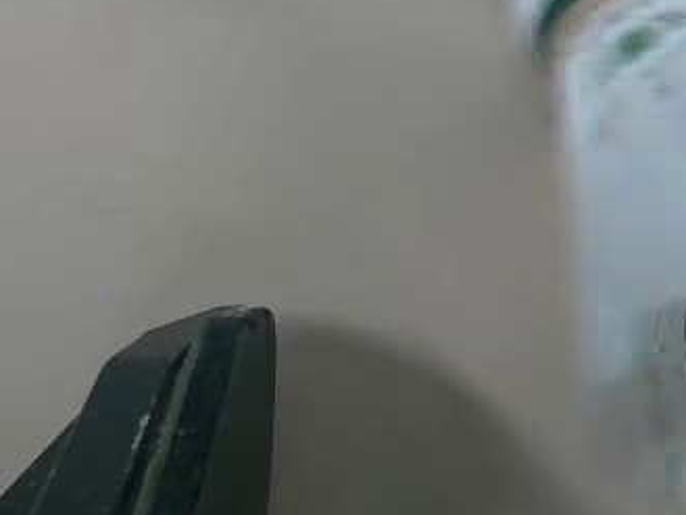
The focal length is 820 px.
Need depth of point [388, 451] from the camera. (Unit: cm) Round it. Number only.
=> 10
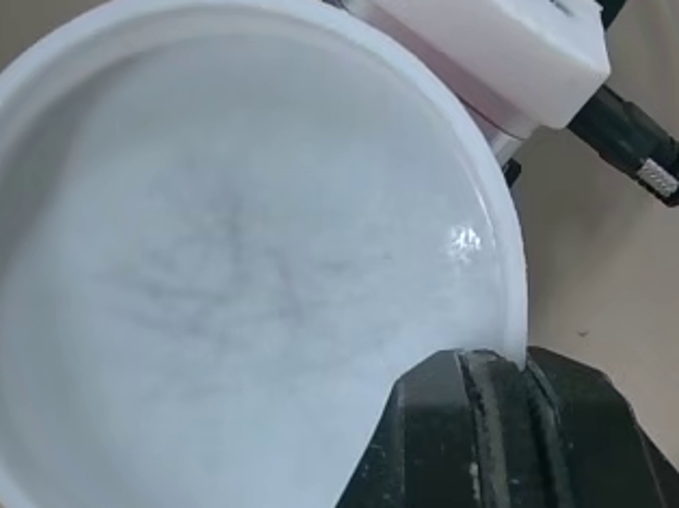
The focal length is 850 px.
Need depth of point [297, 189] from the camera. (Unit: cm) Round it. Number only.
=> 11
